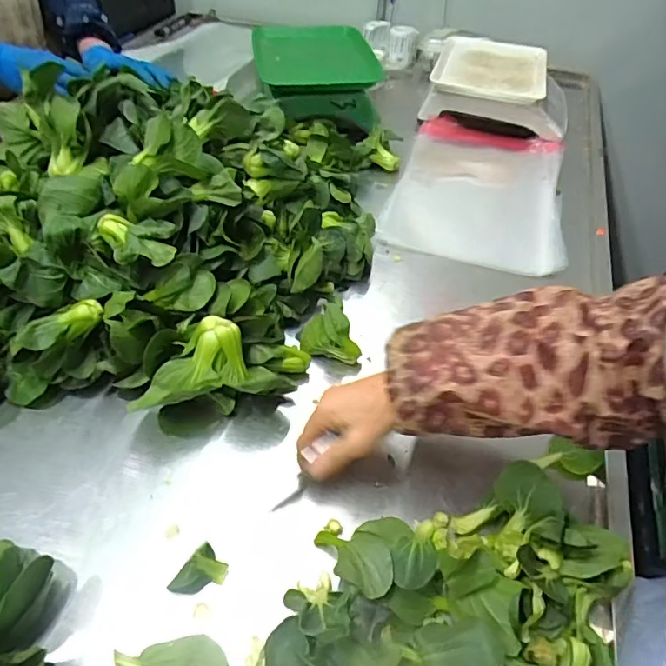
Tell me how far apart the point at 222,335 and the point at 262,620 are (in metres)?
0.250

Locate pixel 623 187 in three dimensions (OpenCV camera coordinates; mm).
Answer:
(832, -417, 1446)

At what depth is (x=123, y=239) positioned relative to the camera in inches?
19.97

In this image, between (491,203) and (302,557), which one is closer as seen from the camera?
(302,557)

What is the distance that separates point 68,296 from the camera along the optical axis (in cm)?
50.4

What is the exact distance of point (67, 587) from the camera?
0.405 m

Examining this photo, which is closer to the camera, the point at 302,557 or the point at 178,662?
the point at 178,662

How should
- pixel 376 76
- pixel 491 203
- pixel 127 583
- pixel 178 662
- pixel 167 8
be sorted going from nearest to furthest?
1. pixel 178 662
2. pixel 127 583
3. pixel 491 203
4. pixel 376 76
5. pixel 167 8

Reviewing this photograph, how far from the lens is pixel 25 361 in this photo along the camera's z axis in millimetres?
486

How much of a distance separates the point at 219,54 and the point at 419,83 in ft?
1.530

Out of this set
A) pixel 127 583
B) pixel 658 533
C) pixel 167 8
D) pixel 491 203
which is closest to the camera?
pixel 127 583

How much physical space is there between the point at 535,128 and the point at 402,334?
701mm

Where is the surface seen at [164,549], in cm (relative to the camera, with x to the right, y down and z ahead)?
(-14.4, 18.4, 43.1)

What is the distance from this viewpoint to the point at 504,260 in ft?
3.002

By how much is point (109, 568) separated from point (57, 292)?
260mm

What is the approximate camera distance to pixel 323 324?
0.576 meters

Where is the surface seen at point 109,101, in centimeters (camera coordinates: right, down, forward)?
(-25.6, -26.6, 58.0)

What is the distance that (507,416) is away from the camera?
0.390 metres

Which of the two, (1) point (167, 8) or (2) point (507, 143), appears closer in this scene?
(2) point (507, 143)

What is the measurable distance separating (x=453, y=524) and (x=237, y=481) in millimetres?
206

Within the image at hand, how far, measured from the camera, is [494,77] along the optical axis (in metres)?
0.960

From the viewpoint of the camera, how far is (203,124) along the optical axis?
0.599 meters

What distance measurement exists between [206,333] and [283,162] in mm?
280
